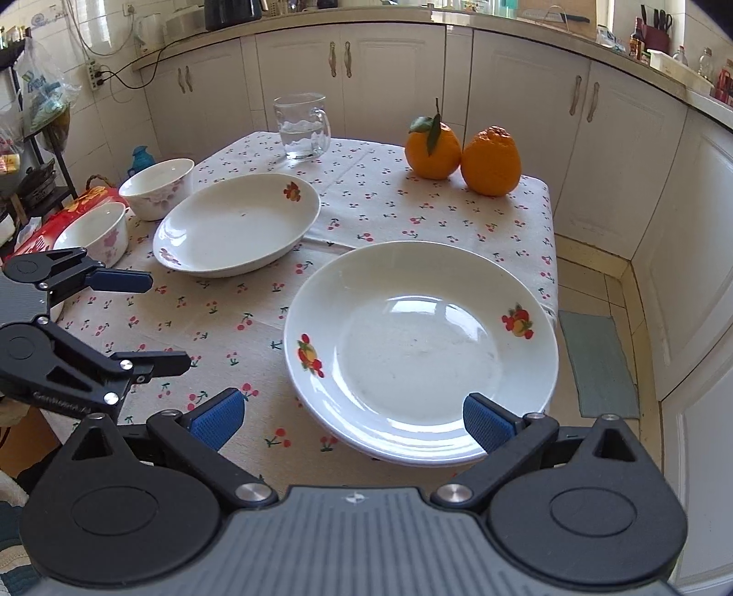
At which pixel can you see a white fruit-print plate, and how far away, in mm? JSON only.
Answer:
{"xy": [238, 225], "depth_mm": 374}

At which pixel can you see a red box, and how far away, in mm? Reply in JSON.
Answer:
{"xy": [68, 215], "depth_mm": 516}

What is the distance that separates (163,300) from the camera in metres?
0.294

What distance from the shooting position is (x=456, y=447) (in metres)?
0.164

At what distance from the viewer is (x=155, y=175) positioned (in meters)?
0.410

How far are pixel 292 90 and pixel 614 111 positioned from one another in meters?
1.186

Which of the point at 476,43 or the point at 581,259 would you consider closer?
the point at 476,43

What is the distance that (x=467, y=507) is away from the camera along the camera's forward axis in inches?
2.12

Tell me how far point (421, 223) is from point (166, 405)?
12.14 inches

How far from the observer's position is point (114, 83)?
1129 mm

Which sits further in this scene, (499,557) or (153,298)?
(153,298)

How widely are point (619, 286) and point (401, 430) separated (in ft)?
4.416

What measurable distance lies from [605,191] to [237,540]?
4.346 feet

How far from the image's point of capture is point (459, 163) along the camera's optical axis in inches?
16.27

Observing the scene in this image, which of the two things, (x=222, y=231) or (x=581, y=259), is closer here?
(x=222, y=231)

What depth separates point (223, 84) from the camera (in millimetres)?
1203

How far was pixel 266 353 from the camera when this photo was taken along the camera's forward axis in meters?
0.253

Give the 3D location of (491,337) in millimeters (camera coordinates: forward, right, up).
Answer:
(244, 103, -17)

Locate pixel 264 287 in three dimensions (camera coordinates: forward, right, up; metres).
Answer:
(0.301, -0.082, 0.025)
